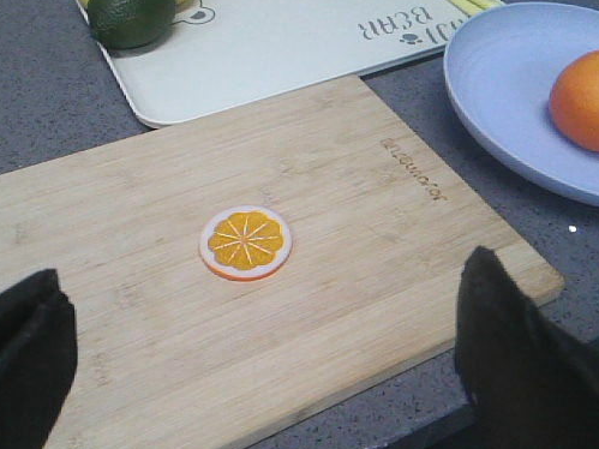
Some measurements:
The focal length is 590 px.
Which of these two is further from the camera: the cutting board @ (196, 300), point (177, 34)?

Point (177, 34)

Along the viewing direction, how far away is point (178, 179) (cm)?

40 centimetres

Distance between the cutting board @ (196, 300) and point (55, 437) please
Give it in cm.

10 centimetres

